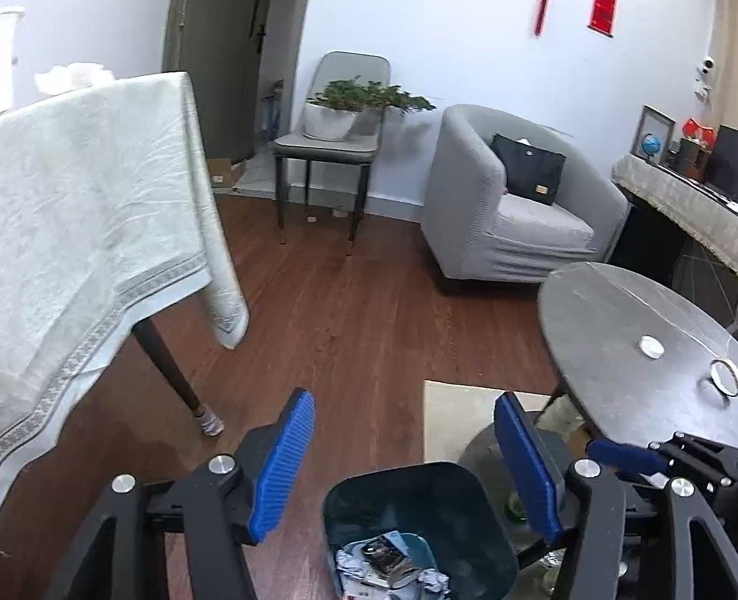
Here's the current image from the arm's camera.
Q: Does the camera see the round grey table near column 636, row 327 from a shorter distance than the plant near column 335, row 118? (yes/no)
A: Yes.
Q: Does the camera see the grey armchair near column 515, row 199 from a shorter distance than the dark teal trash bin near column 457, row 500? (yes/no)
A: No.
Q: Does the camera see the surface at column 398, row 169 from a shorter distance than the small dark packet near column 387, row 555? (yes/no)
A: No.
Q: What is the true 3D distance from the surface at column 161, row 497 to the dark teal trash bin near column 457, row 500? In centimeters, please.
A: Roughly 51.6 cm.
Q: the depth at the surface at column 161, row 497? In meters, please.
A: Roughly 0.073 m.
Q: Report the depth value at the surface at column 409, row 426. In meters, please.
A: Roughly 0.827 m.
